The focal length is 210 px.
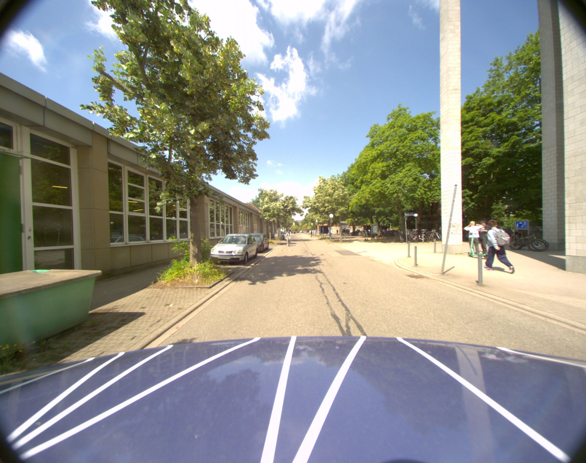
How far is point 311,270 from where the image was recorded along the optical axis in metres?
8.67

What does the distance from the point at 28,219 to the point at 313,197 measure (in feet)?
97.1

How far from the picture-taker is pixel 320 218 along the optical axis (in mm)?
42700

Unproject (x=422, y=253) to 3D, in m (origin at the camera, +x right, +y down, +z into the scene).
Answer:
(8.10, 1.24, 12.98)

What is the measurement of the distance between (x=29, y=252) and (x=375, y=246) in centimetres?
1940

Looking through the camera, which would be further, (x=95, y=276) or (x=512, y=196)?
(x=512, y=196)

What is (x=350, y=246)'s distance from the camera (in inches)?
801

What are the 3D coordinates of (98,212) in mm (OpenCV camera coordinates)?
(-6156, -675, 6463)

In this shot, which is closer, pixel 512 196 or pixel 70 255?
pixel 70 255

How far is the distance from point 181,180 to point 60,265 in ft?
17.5

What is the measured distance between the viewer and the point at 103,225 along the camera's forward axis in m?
6.65

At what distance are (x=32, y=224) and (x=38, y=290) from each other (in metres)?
3.73

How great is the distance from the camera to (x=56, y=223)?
5.78 m

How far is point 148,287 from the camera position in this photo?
6.21m

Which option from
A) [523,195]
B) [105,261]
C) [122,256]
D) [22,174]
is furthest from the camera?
[523,195]

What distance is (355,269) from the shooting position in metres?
8.67

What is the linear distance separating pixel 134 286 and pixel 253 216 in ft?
75.9

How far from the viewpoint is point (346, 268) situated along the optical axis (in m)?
8.85

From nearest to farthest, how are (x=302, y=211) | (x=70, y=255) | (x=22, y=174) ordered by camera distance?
1. (x=22, y=174)
2. (x=70, y=255)
3. (x=302, y=211)

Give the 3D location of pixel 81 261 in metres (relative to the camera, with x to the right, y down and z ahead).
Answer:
(-6.42, 0.85, 6.23)

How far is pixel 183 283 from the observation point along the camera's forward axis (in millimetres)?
6129

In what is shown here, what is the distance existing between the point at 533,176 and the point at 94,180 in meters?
31.3

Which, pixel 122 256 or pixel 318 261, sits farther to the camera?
pixel 318 261
